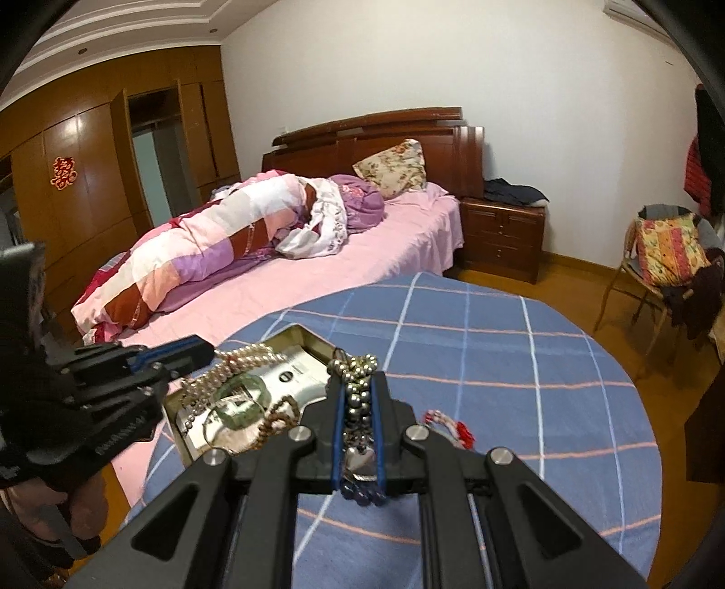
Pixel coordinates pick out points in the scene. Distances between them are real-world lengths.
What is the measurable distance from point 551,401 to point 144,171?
3987 millimetres

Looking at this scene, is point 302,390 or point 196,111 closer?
point 302,390

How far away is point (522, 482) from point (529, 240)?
5.469 ft

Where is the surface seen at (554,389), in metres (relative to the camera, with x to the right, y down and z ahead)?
(0.224, 0.089, 0.242)

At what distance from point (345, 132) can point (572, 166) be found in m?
1.696

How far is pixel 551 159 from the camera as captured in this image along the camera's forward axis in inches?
50.19

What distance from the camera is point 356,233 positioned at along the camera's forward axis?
3.916 feet

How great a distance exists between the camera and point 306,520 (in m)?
0.183

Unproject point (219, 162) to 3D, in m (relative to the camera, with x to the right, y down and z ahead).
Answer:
(-1.524, -1.678, 2.578)

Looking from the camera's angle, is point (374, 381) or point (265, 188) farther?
point (265, 188)

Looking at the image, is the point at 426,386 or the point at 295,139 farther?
the point at 295,139

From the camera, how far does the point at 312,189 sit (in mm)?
1136

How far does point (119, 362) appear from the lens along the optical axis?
0.432 ft

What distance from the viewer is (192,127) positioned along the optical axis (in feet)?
6.811

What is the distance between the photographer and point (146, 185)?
8.165 ft

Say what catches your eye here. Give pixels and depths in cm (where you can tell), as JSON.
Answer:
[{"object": "blue checked tablecloth", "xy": [499, 363], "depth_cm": 29.4}, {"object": "silver bead chain", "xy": [356, 385]}, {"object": "green bangle", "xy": [240, 399]}]

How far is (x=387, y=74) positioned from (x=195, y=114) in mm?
2027

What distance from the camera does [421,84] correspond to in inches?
56.80
